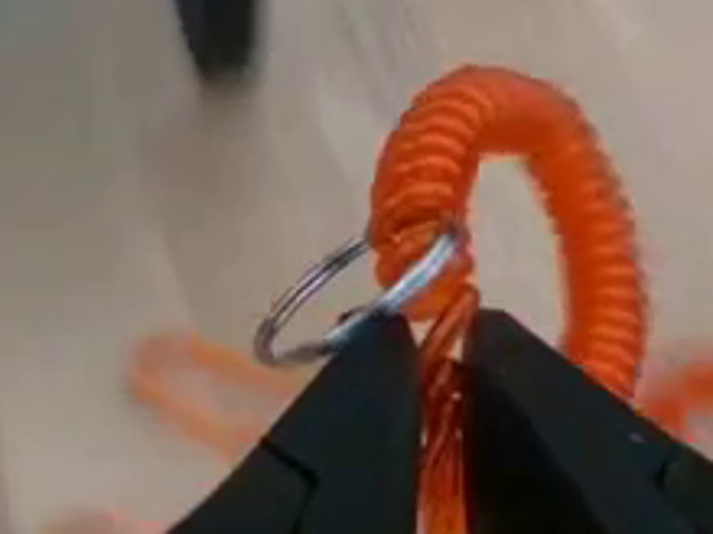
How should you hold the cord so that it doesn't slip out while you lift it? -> Pinch it firmly between your jaws
Out of point (639, 73) and point (60, 372), which one is the farther away? -> point (639, 73)
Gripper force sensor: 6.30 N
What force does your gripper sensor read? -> 6.30 N
Which is the closer of the two, point (571, 418) or the coil @ (421, 307)? -> point (571, 418)
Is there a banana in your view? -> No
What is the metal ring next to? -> The orange coiled cord
